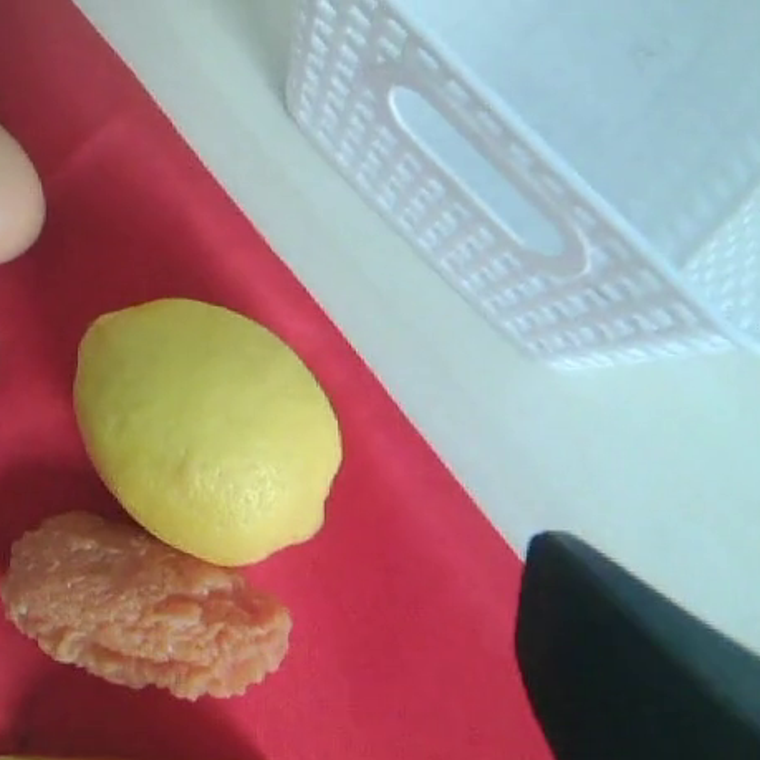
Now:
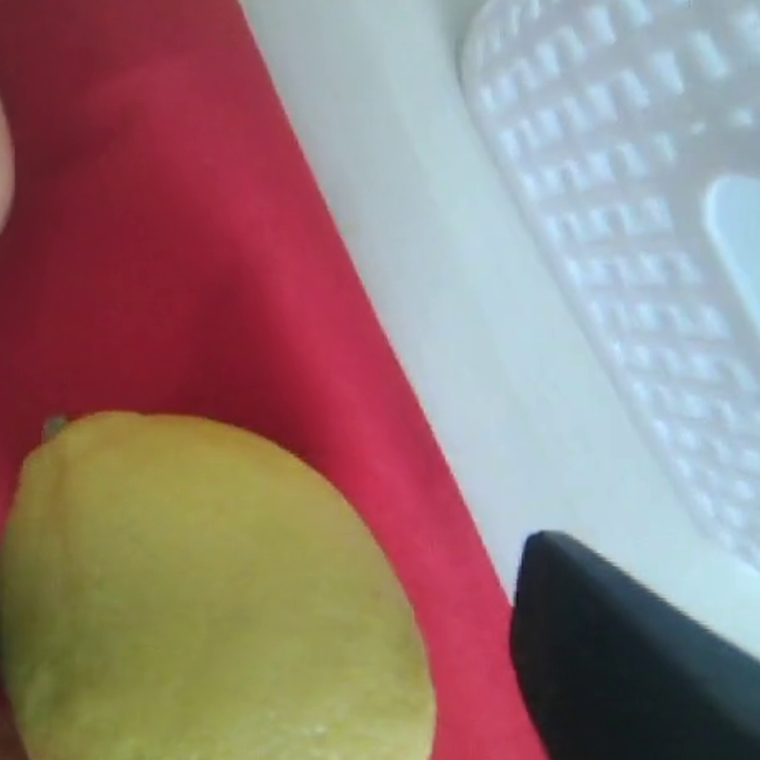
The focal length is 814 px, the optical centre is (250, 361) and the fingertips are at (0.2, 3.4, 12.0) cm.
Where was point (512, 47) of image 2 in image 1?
[297, 76]
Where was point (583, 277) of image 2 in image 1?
[388, 203]
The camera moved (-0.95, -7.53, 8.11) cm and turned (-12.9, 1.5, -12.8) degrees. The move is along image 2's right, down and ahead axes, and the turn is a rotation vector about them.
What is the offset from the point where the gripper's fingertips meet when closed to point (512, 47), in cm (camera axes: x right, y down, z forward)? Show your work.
In image 1: (297, 76)
Lens distortion: small
Corrected for the turn = (297, 76) rotated by (12.9, -1.5, 12.8) degrees = (371, -131)
Disparity in y = -131 - 47 = -178 px
Pixels from centre = -131 - 361 = -492 px
Depth = (focal length * move down - pixels from centre * move ahead) / disparity = (814 * (-7.53) - (-492) * 8.11) / (-178) = (-6129.42 - (-3990.12)) / (-178) = -2139.3 / (-178) = 12.0 cm
Right of the camera = (x - centre x) * depth / focal length = (512 - 250) * 12.0 / 814 = 3.9 cm
Down from the camera = (y - centre y) * depth / focal length = (47 - 361) * 12.0 / 814 = -4.6 cm
From the fingertips = (right, down, depth) - fingertips = (3.9, -4.6, 12.0) - (0.2, 3.4, 12.0) = (3.7, -8.0, 0.0) cm
Between the fingers? no
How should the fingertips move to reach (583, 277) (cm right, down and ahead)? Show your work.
In image 1: (388, 203)
Lens distortion: small
Corrected for the turn = (388, 203) rotated by (12.9, -1.5, 12.8) degrees = (430, 39)
Disparity in y = 39 - 277 = -238 px
Pixels from centre = 39 - 361 = -322 px
Depth = (focal length * move down - pixels from centre * move ahead) / disparity = (814 * (-7.53) - (-322) * 8.11) / (-238) = (-6129.42 - (-2611.42)) / (-238) = -3518 / (-238) = 14.8 cm
Right of the camera = (x - centre x) * depth / focal length = (583 - 250) * 14.8 / 814 = 6.1 cm
Down from the camera = (y - centre y) * depth / focal length = (277 - 361) * 14.8 / 814 = -1.5 cm
From the fingertips = (right, down, depth) - fingertips = (6.1, -1.5, 14.8) - (0.2, 3.4, 12.0) = (5.9, -4.9, 2.8) cm
Between the fingers? no
